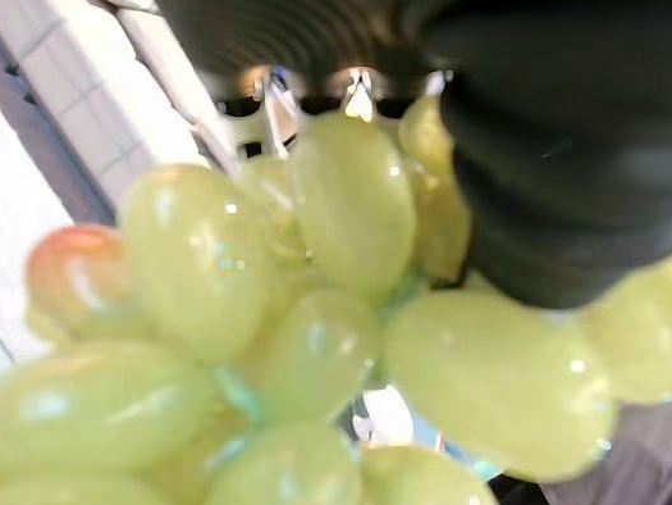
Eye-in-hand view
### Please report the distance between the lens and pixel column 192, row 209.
78 mm

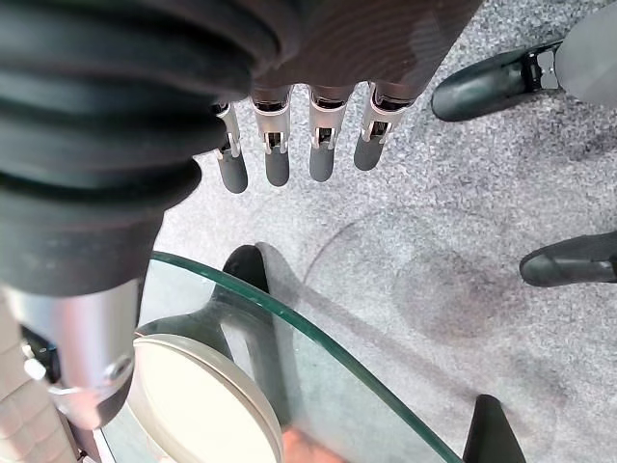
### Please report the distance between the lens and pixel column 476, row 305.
590 mm

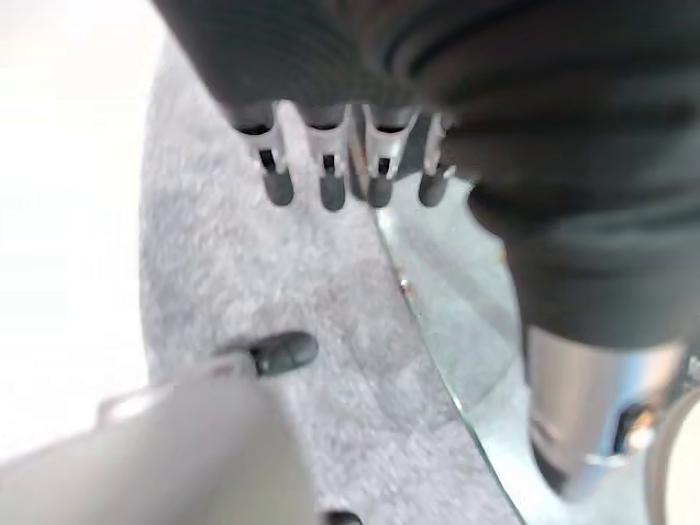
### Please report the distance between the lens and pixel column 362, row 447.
615 mm

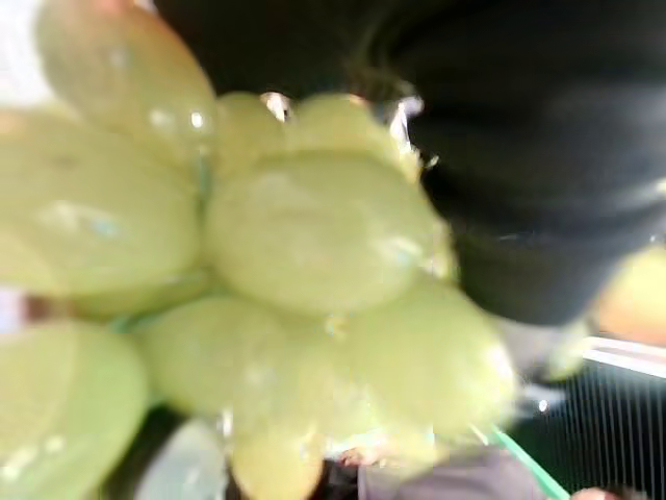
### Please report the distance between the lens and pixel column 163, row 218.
66 mm

